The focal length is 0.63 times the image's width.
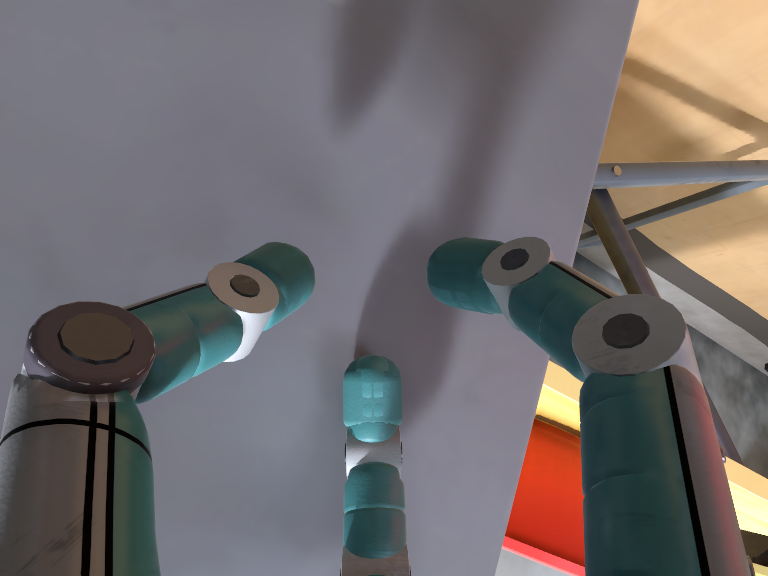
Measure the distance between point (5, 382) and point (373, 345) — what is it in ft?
0.28

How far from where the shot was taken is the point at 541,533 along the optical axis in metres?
0.34

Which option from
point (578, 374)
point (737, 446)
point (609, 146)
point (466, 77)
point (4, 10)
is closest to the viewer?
point (578, 374)

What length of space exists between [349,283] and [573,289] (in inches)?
2.94

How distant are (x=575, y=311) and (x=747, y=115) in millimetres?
767

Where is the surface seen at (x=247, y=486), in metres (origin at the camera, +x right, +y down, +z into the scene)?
(-0.034, 0.049, 0.121)

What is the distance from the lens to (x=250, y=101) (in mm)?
142

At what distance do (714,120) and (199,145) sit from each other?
763mm

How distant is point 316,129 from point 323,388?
7.7cm

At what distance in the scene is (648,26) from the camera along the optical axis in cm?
59.1

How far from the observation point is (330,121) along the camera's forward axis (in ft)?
0.49

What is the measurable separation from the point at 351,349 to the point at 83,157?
84 millimetres

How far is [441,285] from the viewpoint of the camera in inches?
4.13

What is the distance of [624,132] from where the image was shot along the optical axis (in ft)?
2.45

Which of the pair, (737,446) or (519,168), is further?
(737,446)

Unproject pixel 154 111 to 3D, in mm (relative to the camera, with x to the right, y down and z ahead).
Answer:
(-61, -47, 131)

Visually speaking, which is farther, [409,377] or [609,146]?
[609,146]

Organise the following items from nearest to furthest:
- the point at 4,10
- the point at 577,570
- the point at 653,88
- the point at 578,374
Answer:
the point at 578,374
the point at 4,10
the point at 577,570
the point at 653,88

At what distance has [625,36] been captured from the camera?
0.698 feet

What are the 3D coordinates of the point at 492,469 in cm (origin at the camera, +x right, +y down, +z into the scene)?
(3.3, 5.4, 14.7)

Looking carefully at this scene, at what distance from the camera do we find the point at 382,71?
0.16m

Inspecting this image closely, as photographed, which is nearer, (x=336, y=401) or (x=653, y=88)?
(x=336, y=401)

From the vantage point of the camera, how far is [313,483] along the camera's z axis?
0.418ft
